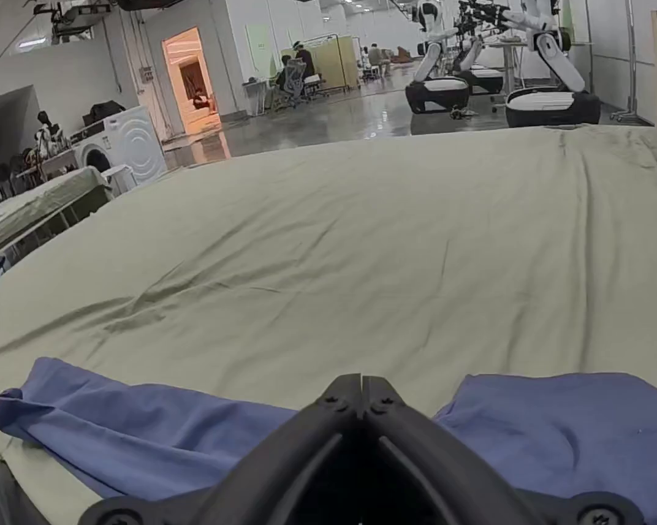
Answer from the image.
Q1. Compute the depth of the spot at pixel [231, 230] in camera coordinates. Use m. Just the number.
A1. 0.651

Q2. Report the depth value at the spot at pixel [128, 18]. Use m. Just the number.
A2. 5.838

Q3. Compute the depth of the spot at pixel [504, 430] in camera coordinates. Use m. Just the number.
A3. 0.205

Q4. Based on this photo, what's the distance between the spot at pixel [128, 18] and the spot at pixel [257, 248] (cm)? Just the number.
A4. 886.2

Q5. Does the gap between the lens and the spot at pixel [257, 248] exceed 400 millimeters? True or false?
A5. true

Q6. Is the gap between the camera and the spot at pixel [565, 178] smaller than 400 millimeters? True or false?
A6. false

